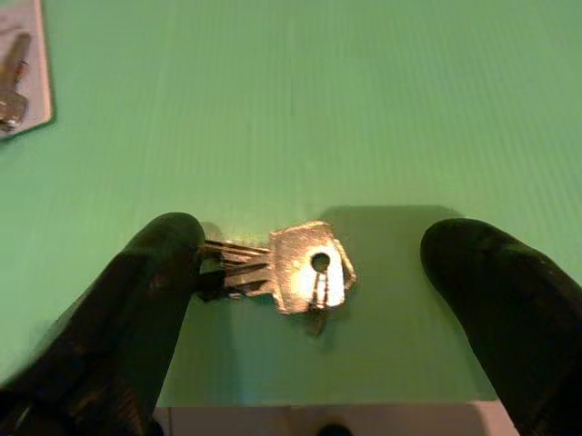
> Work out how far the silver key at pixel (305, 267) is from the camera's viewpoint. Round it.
Roughly 0.10m from the viewpoint.
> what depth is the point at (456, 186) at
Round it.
I'd say 0.11m.
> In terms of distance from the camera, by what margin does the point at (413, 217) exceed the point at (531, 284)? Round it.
My estimate is 0.04m.
